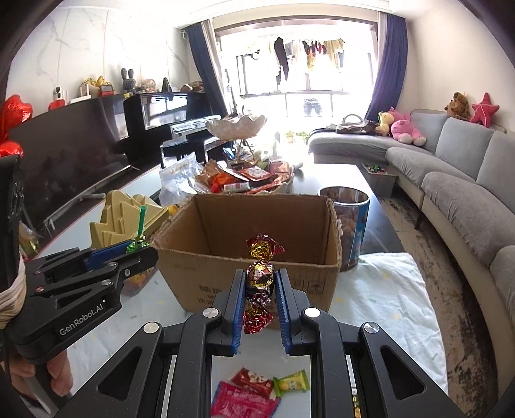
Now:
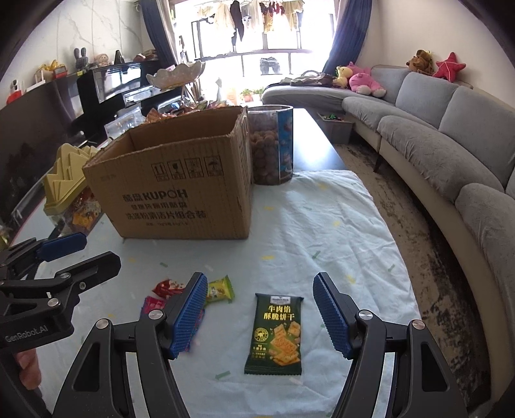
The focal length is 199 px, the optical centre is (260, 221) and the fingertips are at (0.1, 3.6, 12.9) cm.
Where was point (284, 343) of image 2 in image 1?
out of view
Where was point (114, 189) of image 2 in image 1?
[189, 278]
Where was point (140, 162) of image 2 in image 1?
[231, 268]
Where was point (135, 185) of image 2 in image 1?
[219, 283]
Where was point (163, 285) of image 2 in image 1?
[242, 376]
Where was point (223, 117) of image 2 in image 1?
[308, 210]
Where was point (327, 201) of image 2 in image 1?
[389, 292]
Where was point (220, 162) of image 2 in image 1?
[323, 286]
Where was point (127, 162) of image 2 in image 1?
[214, 264]
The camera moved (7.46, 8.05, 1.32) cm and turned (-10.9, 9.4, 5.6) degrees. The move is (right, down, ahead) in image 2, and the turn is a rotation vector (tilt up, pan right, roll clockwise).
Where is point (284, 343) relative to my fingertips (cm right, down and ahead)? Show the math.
In image 1: out of view, so can't triangulate
Estimated depth ≈ 16.0 cm
Right of the camera ≈ 2.3 cm
Down from the camera ≈ 11.4 cm
From the fingertips = (right, down, depth) − fingertips = (2.3, 11.4, 16.0) − (0.1, 3.6, 12.9) = (2.2, 7.8, 3.1) cm
Between the fingers? no
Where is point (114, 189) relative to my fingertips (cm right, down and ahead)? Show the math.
In image 1: (189, 278)
Lens distortion: too large to triangulate
Estimated depth ≈ 21.2 cm
Right of the camera ≈ -19.6 cm
Down from the camera ≈ -4.3 cm
From the fingertips = (right, down, depth) − fingertips = (-19.6, -4.3, 21.2) − (0.1, 3.6, 12.9) = (-19.7, -7.9, 8.3) cm
Between the fingers? no
